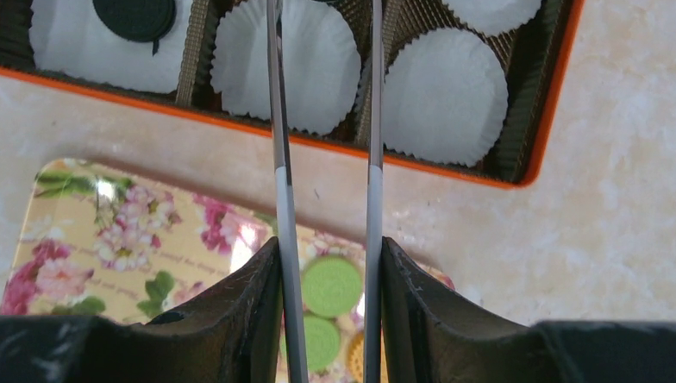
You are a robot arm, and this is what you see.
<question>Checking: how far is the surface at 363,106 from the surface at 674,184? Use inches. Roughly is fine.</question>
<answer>My estimate is 11 inches.</answer>
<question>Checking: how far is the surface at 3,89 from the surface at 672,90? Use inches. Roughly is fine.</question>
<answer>My estimate is 19 inches.</answer>
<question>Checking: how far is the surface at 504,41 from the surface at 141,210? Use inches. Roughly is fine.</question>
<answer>My estimate is 11 inches.</answer>
